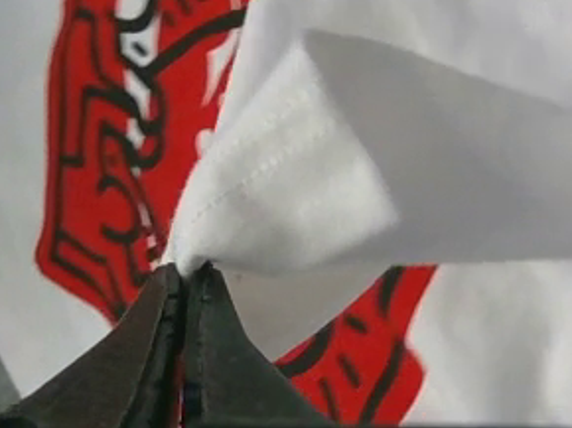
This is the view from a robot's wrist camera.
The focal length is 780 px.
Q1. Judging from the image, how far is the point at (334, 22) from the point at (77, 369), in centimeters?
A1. That's roughly 21.6 centimeters.

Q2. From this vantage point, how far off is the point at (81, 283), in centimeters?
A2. Around 44.5 centimeters.

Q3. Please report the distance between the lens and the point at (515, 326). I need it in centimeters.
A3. Its depth is about 27.2 centimeters.

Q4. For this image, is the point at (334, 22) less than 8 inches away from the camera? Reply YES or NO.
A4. NO

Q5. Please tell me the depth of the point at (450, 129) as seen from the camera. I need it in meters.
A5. It's 0.245 meters away.

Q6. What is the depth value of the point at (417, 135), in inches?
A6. 9.6 inches from the camera.

